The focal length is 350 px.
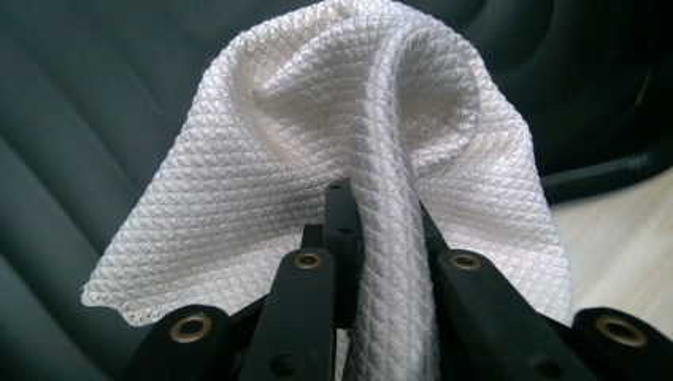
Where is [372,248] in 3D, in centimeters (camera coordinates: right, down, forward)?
(0.8, 1.3, 8.1)

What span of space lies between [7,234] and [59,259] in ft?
0.126

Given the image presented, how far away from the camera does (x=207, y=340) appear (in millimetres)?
56

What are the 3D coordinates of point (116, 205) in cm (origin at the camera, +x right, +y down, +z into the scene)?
(-14.4, 1.0, 22.4)

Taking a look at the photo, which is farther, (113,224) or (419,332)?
(113,224)

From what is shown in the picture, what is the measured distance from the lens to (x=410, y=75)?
0.114 m

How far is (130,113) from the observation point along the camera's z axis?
0.225 m

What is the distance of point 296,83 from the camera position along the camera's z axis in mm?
129

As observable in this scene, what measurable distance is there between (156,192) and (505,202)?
0.462ft

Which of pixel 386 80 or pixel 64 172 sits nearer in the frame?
pixel 386 80

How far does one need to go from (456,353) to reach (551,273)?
111 millimetres

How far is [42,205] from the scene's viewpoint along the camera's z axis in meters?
0.226

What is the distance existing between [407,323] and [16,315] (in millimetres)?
271

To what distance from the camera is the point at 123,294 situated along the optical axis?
0.458 feet

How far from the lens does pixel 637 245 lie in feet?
0.728

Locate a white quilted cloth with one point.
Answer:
(342, 129)

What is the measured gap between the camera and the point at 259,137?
140mm

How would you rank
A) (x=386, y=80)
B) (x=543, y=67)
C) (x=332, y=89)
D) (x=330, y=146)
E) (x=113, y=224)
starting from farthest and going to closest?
(x=543, y=67) > (x=113, y=224) > (x=330, y=146) > (x=332, y=89) > (x=386, y=80)
